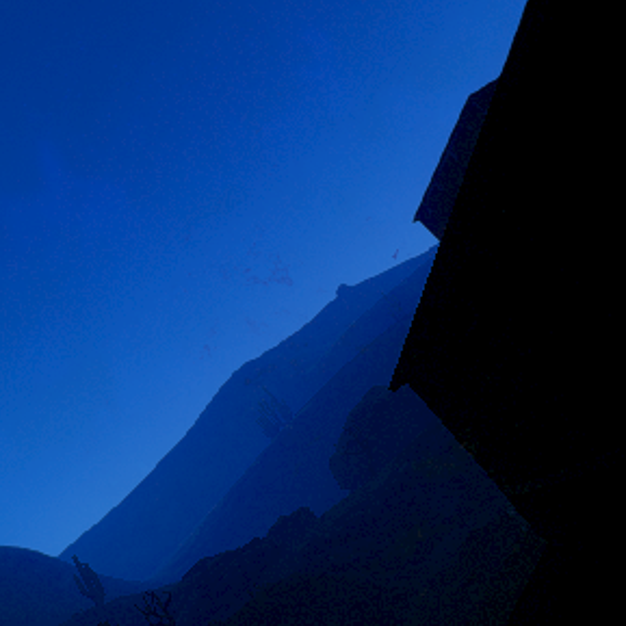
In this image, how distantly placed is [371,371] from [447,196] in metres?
55.4

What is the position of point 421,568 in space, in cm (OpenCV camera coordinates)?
(585, 1298, 3972)

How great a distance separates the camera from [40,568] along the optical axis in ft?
259

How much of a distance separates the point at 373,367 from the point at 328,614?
5055 cm

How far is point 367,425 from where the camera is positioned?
192 feet

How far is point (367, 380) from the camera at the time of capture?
81.3 m

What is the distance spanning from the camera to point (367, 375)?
81691 mm

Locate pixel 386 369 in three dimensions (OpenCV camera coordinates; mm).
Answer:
(8501, 5923, 80504)

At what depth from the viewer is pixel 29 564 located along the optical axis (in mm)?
79183

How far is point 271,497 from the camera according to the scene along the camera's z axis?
84546mm

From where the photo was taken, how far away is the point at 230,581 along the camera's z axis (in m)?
46.9

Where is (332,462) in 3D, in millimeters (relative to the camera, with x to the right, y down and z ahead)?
(1901, 12239, 63168)

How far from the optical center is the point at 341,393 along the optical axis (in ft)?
272

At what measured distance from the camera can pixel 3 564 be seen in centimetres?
7764
